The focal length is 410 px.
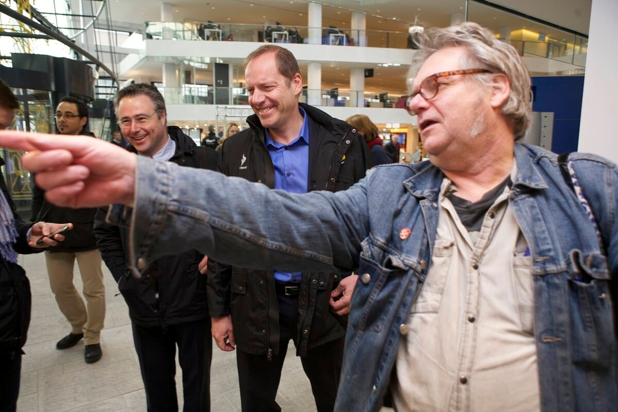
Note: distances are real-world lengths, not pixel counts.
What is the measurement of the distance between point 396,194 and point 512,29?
8.85 metres

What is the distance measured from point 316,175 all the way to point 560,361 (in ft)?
4.37

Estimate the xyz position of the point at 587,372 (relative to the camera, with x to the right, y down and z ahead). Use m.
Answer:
(0.72, 0.43, 1.05)

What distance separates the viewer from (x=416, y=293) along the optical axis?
46.2 inches

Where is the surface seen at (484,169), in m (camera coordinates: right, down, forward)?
(0.56, -0.12, 1.29)

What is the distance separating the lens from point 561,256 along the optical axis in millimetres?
1058

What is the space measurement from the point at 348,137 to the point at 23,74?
14.1 ft

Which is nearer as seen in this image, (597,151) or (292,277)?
(292,277)

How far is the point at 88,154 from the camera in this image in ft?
2.65

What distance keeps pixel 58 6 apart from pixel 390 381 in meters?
6.63

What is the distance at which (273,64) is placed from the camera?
2143 mm

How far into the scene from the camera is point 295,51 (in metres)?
21.3

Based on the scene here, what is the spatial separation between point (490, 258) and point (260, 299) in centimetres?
122

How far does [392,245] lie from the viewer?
121cm

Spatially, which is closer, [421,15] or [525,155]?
[525,155]

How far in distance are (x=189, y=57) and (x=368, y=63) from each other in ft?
32.9

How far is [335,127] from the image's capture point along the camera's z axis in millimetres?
2223

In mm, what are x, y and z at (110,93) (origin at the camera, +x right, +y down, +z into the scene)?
(-5641, -3183, 11570)

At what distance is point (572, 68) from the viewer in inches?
322

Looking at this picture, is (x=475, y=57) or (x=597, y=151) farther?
(x=597, y=151)

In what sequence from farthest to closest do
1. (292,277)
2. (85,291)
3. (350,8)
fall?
(350,8) → (85,291) → (292,277)

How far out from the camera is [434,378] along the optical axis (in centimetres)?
114

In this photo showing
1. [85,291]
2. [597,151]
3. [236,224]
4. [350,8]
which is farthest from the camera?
[350,8]
